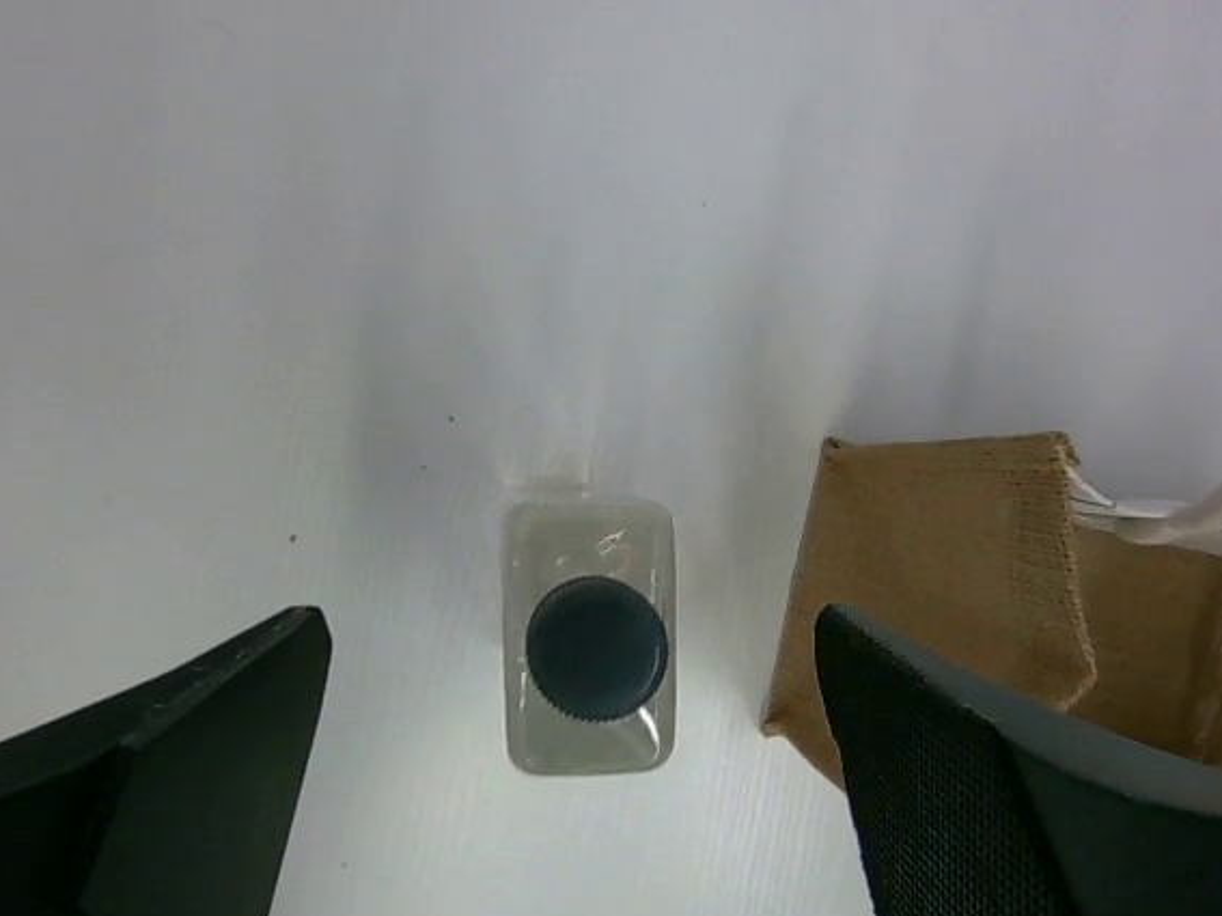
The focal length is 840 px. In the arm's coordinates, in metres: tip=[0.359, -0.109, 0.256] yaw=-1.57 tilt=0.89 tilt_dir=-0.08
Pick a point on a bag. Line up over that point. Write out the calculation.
Bag: pixel (957, 544)
Going straight down, the gripper lands at: (541, 600)
Gap right in the image ≈ 0.137 m
Gap up in the image ≈ 0.013 m
Image right, in the arm's axes = (cos(yaw), sin(yaw)) = (cos(-1.57), sin(-1.57)) = (0.001, -1.000)
Image up, in the arm's axes = (-sin(yaw), cos(yaw)) = (1.000, 0.001)
Move = gap right · image right + gap up · image up = 0.137 · (0.001, -1.000) + 0.013 · (1.000, 0.001) = (0.013, -0.137) m
Target = tip + move = (0.359, -0.109) + (0.013, -0.137) = (0.372, -0.246) m
Distance to move = √(0.013² + (-0.137)²) = 0.138 m
Lined up already (within 0.02 m)? 0.138 ≥ 0.02, so no
